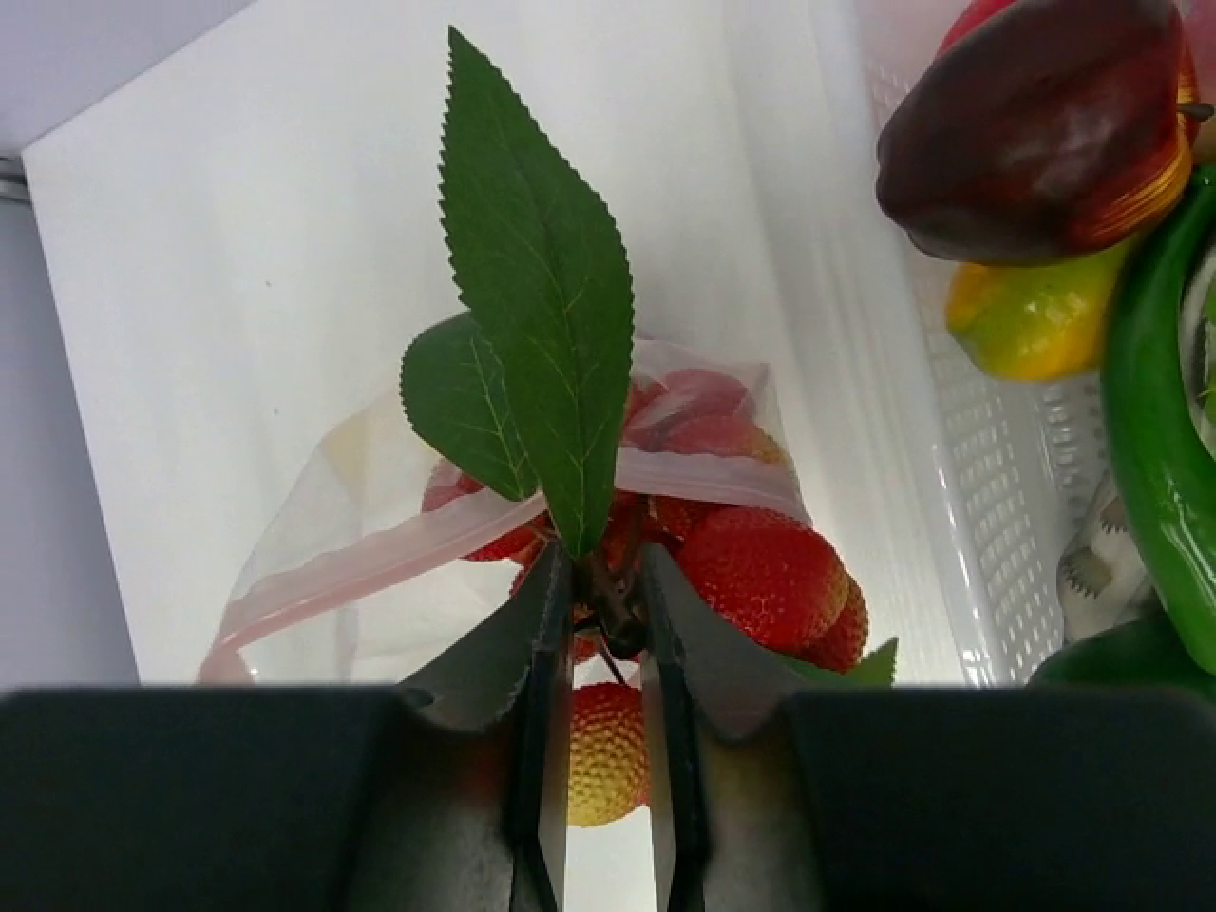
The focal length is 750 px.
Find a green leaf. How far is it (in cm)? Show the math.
Location: (534, 238)
Edge pixels: (472, 310), (621, 248)
Size in the image = sqrt((621 - 472)^2 + (310 - 248)^2) = 161 px
Real size: about 2.8 cm
Depth = focal length * real size / size in the image = 750 * 2.8 / 161 = 13.0 cm
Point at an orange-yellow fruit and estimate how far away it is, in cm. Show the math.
Location: (610, 764)
Edge pixels: (608, 683), (608, 821)
Size in the image = 821 - 683 = 138 px
Real size: about 3.6 cm
Depth = focal length * real size / size in the image = 750 * 3.6 / 138 = 19.6 cm
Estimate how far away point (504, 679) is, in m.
0.082
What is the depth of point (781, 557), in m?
0.161
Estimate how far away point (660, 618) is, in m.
0.103
